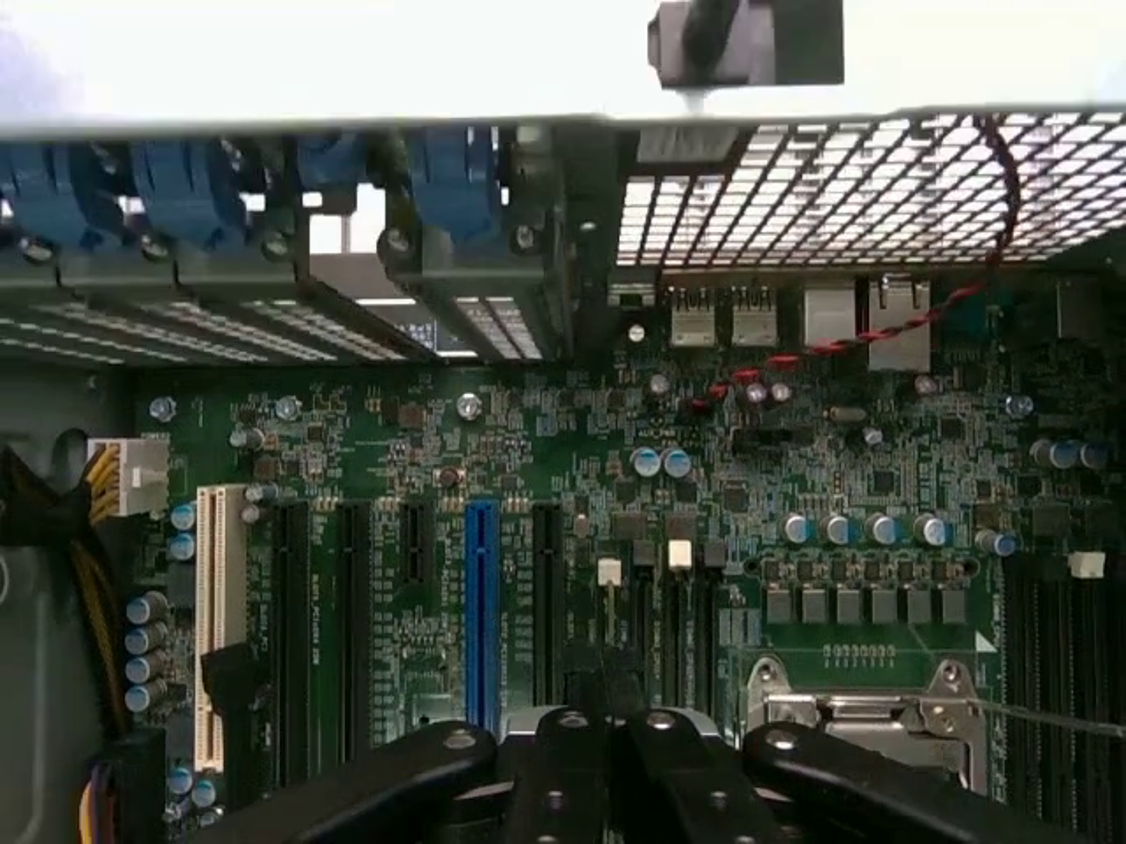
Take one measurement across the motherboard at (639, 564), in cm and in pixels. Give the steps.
Physical span ≈ 29.6 cm
Endpoints: (141, 585), (1083, 547)
Span in pixels = √((1083 − 141)² + (585 − 547)²) = 943 px
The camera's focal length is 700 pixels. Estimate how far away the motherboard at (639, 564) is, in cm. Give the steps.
Depth = focal length × physical span / span in pixels = 700 × 29.6 / 943 = 22.0 cm
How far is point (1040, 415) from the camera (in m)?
0.213
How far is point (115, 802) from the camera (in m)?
0.198
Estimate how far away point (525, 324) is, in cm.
15.1
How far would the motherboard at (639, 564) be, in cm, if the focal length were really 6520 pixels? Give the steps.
Depth = focal length × physical span / span in pixels = 6520 × 29.6 / 943 = 204.7 cm
